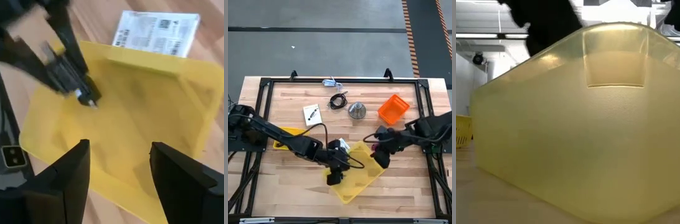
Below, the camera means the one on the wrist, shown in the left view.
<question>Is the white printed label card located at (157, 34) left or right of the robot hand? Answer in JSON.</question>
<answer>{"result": "right"}</answer>
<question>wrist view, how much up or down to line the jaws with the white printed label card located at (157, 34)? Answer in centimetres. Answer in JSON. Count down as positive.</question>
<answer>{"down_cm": -6.0}</answer>
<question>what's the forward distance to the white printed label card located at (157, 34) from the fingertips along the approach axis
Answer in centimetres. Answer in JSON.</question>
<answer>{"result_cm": 22.4}</answer>
